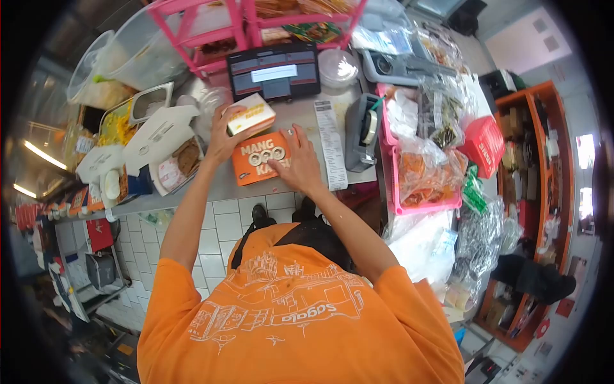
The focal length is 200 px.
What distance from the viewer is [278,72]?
0.455 metres

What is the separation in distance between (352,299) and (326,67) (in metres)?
0.574

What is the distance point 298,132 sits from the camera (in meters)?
0.469

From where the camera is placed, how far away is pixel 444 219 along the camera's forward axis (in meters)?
0.550

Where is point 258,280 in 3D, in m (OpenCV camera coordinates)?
(-0.097, 0.170, 0.340)

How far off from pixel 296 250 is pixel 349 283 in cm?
13.6

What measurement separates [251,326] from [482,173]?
2.764 ft

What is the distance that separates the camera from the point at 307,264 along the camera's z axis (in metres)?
0.363

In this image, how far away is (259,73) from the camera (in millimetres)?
445

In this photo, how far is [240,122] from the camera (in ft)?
1.336

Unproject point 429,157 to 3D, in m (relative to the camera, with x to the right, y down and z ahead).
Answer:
(0.353, -0.102, 0.492)

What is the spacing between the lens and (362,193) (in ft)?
4.135

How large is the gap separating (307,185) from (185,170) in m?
0.351

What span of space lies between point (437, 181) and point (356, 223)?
0.312 metres

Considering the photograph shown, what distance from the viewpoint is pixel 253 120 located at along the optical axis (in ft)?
1.355

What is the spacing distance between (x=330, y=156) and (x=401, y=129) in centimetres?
23.6

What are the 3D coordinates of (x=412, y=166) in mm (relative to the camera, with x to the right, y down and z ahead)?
(286, -71, 489)

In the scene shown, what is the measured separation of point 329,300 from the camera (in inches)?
10.41
